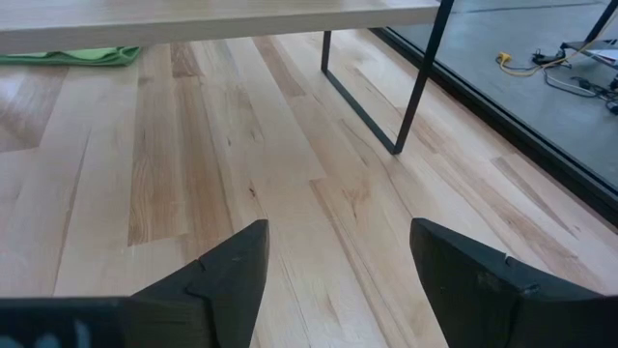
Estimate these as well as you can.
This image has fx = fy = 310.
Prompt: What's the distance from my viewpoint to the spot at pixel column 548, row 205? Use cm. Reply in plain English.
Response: The depth of the spot at pixel column 548, row 205 is 29.4cm.

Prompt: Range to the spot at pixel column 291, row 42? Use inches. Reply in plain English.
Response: The estimated depth of the spot at pixel column 291, row 42 from the camera is 20.8in.

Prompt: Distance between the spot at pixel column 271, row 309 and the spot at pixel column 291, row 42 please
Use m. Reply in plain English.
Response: In the real scene, the spot at pixel column 271, row 309 and the spot at pixel column 291, row 42 are separated by 0.450m, point to point.

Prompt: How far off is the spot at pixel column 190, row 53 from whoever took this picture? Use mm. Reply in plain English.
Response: The camera sees the spot at pixel column 190, row 53 at a depth of 473mm.

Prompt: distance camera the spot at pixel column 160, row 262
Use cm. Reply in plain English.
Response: The spot at pixel column 160, row 262 has a depth from the camera of 22.8cm.

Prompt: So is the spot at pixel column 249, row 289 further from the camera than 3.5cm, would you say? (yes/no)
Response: Yes.

